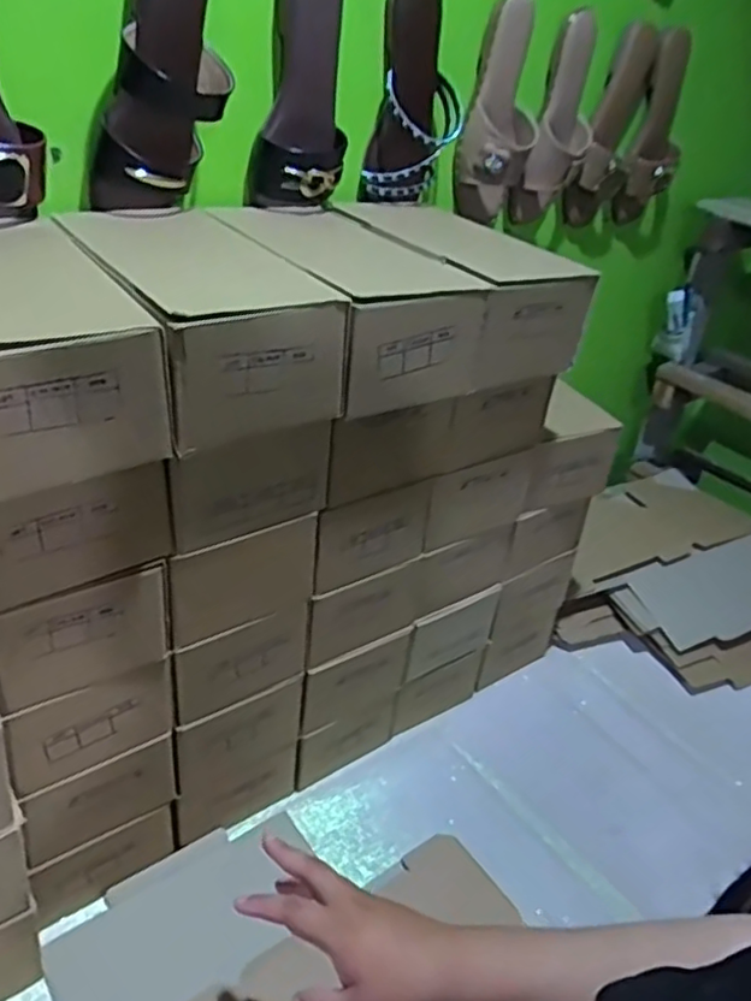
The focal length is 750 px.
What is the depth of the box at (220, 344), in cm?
60.6
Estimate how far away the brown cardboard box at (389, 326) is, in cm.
70.3
